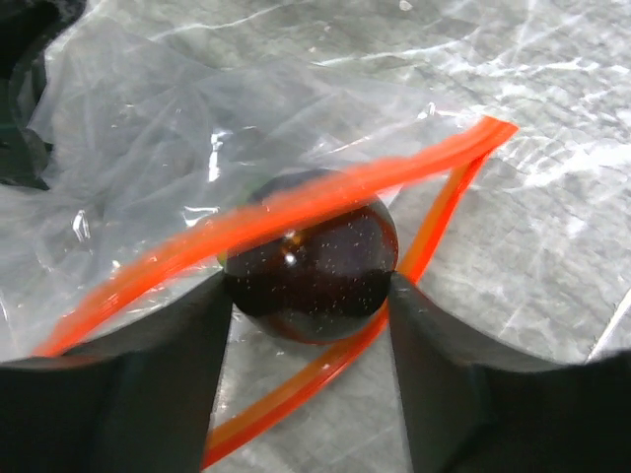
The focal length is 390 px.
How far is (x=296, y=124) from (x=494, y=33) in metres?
0.121

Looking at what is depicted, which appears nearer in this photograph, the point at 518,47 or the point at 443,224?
the point at 443,224

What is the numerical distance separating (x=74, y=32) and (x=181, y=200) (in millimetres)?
122

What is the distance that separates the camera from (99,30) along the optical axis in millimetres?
215

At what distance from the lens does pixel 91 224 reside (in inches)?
7.42

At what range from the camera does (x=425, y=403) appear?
0.082 metres

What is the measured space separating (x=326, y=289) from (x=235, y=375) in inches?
2.93

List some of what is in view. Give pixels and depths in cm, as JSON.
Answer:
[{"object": "zip-top bag", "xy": [148, 148], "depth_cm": 19.7}, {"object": "orange zip strip", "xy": [325, 197], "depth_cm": 13.2}, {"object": "dark round toy fruit", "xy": [311, 261], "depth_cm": 12.6}]

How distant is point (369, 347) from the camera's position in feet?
0.566

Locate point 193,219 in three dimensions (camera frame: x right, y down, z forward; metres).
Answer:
(-0.063, -0.007, 0.188)

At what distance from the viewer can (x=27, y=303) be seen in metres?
0.180

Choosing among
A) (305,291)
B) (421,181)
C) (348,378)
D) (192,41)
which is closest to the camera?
(305,291)

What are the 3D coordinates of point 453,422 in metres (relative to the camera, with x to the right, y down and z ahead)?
(0.022, 0.032, 0.065)

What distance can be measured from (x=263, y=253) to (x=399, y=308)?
47 mm

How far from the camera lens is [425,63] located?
0.206 m

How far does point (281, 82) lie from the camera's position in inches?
8.07

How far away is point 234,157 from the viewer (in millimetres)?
195

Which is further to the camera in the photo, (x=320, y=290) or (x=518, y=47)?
(x=518, y=47)
